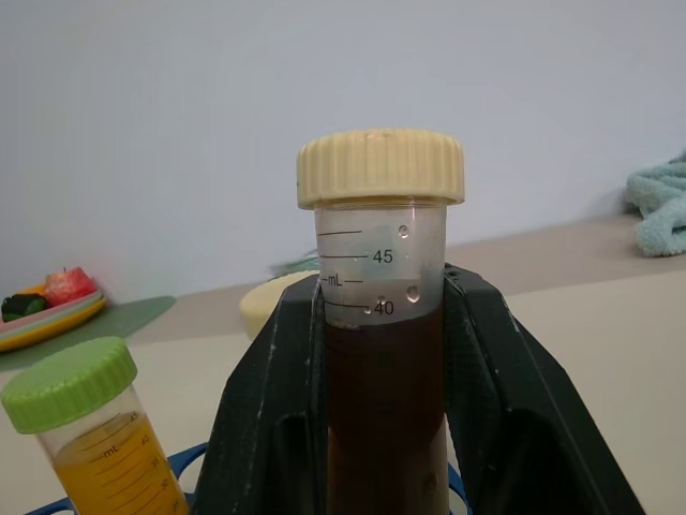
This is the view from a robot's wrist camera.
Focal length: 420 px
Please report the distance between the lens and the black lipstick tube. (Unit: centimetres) I don't see any black lipstick tube in this image.
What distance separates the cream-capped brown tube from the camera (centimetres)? Depth: 7.8 centimeters.
